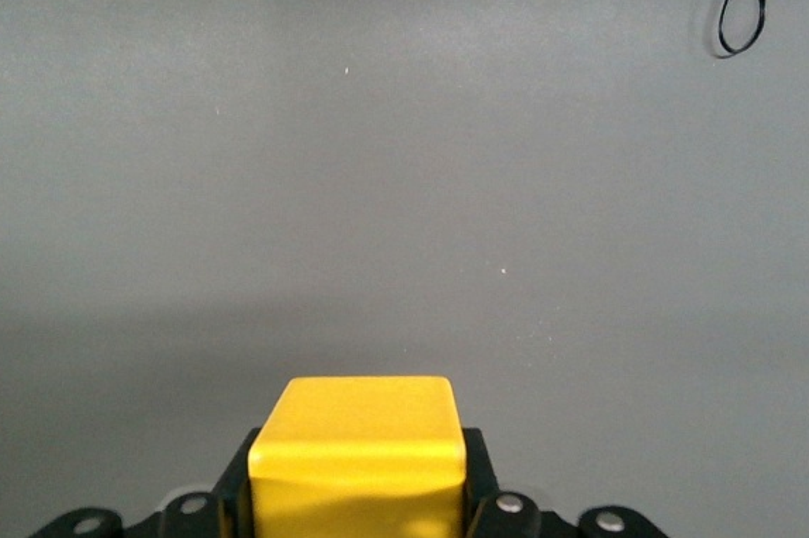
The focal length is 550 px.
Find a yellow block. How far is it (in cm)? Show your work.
Position in the image: (355, 459)
Opposite edges: (252, 492), (462, 492)
Size in the image = 462 - 252 = 210 px
Real size ~ 4.7 cm
Distance from the camera = focal length * real size / size in the image = 550 * 4.7 / 210 = 12.3 cm
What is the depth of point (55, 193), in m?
0.508
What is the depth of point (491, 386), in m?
0.556
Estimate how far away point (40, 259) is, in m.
0.524
